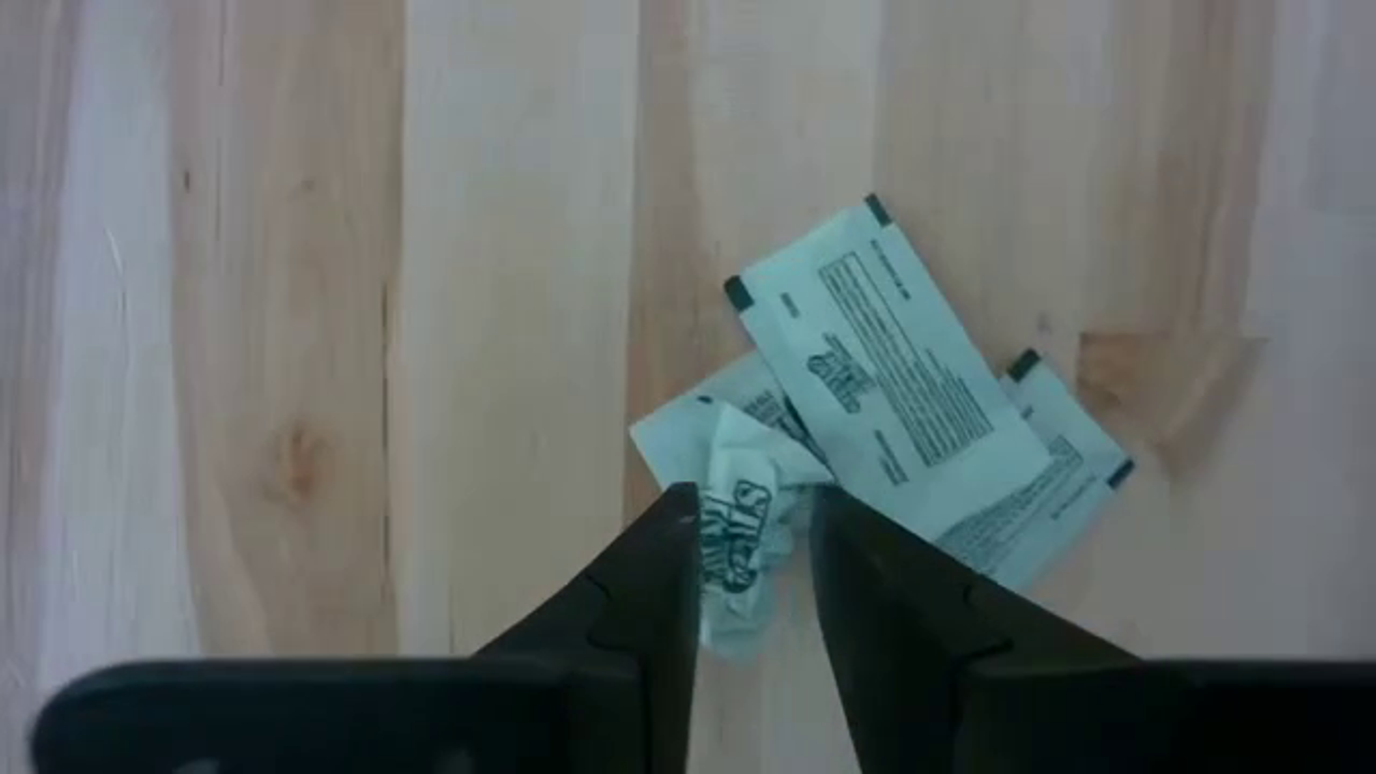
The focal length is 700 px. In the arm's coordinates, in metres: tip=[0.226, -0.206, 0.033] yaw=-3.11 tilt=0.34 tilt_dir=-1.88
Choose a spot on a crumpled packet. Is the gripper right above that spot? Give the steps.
Crumpled packet: at (740, 517)
Going straight down, the gripper lands at: (742, 498)
Offset right in the picture ≈ -0.001 m
Offset up in the picture ≈ -0.004 m
Picture right, in the arm's axes = (cos(yaw), sin(yaw)) = (cos(-3.11), sin(-3.11)) = (-1.000, -0.032)
Picture up, in the arm's axes = (-sin(yaw), cos(yaw)) = (0.032, -1.000)
Move = offset right · picture right + offset up · picture up = -0.001 · (-1.000, -0.032) + (-0.004) · (0.032, -1.000) = (0.001, 0.004) m
New position = tip + move = (0.226, -0.206) + (0.001, 0.004) = (0.227, -0.202) m
Length of the move = √(0.001² + 0.004²) = 0.004 m
Lined up (within 0.02 m)? 0.004 < 0.02, so yes
